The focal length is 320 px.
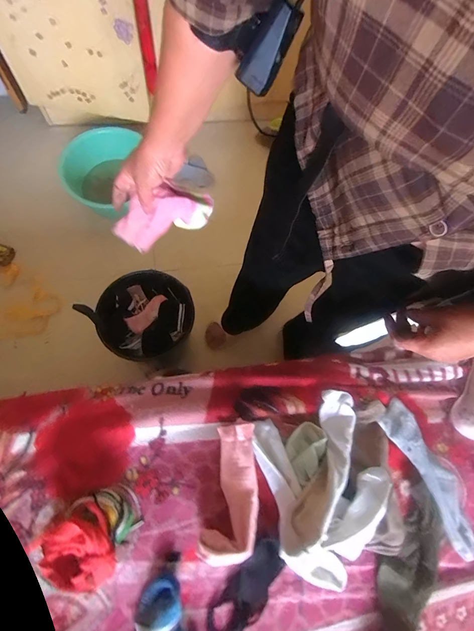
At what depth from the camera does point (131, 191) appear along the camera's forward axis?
47.4 cm

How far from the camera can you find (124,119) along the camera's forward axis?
1.209 m

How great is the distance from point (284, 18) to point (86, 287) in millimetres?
1050

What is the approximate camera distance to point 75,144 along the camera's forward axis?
1.121 metres

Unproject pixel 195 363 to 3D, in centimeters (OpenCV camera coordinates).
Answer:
(-16.0, 18.5, 122.3)

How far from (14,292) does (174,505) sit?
3.326 ft

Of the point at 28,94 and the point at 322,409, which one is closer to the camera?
the point at 322,409

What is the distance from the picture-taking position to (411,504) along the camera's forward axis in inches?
20.79

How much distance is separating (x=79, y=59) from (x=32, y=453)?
1163mm

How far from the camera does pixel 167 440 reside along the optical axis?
529 mm

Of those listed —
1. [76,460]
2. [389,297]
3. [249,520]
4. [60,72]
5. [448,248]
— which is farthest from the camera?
[60,72]

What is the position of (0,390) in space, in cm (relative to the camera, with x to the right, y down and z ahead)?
(-74.0, 23.5, 100.1)

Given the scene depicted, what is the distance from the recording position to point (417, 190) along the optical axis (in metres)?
0.229

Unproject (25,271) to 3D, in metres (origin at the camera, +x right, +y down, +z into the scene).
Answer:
(-0.778, -0.162, 1.177)

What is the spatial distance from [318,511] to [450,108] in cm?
48.6

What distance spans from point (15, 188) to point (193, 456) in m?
1.382

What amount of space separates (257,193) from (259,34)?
37.33 inches

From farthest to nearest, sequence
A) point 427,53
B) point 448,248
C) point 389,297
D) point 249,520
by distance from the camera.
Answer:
point 389,297 > point 249,520 > point 448,248 > point 427,53

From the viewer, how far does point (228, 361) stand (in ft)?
4.079

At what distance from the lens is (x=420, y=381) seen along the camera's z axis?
61.6cm

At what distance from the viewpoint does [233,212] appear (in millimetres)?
1230

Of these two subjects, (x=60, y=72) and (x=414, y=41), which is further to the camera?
(x=60, y=72)

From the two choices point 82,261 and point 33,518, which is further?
point 82,261
